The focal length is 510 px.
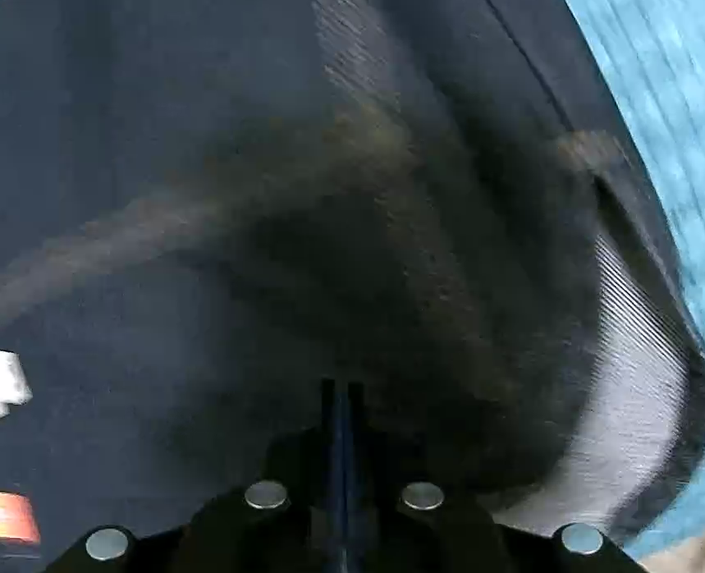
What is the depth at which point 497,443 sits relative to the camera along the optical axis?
0.406 ft

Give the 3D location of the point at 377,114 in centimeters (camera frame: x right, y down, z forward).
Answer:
(0.7, -4.5, 12.6)

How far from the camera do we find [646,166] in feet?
0.369

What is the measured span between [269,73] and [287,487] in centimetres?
10.6

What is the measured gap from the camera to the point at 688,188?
109 mm

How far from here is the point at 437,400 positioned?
12.7 centimetres

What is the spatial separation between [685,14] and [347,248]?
0.389 ft

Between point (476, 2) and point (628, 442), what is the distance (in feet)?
0.408

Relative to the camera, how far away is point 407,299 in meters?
0.128

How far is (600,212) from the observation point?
0.378 ft

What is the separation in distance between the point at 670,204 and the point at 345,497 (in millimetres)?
106

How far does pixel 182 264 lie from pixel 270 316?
0.031 metres

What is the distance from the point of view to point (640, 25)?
10.8 centimetres

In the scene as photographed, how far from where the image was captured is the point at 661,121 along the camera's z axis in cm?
11.0

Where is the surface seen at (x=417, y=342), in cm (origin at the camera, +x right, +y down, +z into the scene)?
(1.7, 1.4, 12.7)

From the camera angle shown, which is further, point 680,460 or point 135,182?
point 135,182

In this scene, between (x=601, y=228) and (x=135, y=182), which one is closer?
(x=601, y=228)

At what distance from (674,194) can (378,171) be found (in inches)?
3.12

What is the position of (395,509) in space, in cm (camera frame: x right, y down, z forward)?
(0.7, 3.7, 7.8)

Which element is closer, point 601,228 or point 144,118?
point 601,228

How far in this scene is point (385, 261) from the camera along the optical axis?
0.128 metres
